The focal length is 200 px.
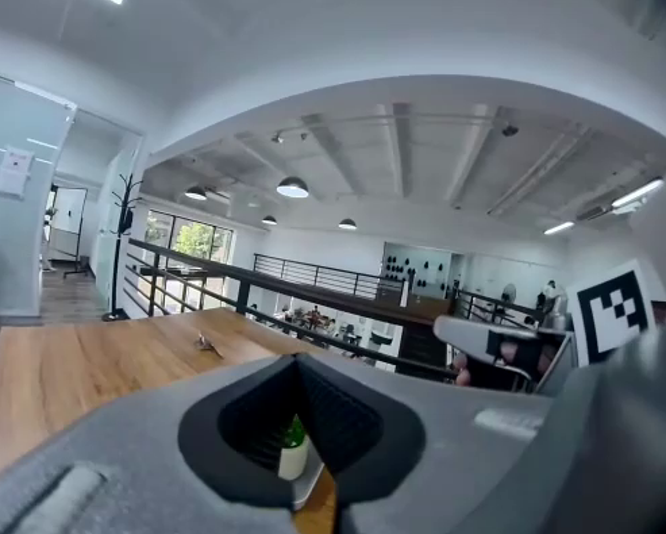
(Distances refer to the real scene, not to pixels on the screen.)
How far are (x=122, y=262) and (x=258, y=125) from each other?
2.301m

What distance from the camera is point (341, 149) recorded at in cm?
414.9

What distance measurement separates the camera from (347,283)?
23.206ft

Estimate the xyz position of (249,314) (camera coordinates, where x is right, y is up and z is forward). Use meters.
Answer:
(-0.498, -0.293, 1.153)

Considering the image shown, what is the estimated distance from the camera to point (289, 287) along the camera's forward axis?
41.62 inches

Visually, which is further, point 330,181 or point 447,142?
point 330,181

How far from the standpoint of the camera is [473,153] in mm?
3147

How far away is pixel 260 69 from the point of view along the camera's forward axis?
49.13 inches

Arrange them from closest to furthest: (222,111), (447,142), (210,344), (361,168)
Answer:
(210,344), (222,111), (447,142), (361,168)

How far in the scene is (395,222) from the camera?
646.0 cm

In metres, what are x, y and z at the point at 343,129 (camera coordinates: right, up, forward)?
(0.280, 2.607, 3.444)

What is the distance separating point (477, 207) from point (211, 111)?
6.922 metres

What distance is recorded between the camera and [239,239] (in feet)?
21.740

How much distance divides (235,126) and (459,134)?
3795mm

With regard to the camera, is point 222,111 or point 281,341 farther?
point 222,111

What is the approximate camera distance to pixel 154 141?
176.1 cm

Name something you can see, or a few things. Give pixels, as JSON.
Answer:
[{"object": "sheet", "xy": [14, 172]}]

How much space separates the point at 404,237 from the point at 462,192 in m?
2.145
